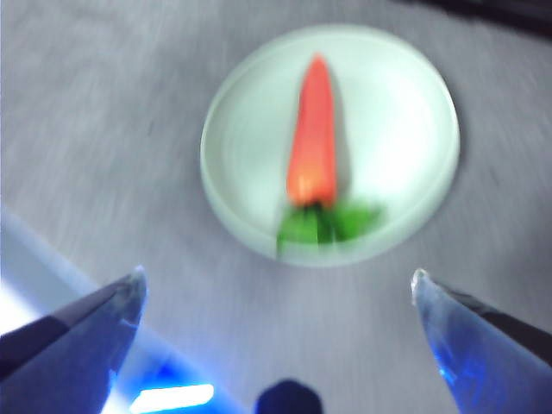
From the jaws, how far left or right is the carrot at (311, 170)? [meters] Right: 0.021 m.
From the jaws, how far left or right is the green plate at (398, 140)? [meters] Right: 0.093 m.
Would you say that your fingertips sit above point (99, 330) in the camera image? Yes.
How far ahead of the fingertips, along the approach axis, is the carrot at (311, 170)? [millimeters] 156 mm.
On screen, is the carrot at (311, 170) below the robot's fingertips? No.
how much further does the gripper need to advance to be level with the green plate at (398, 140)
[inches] 7.7 in.
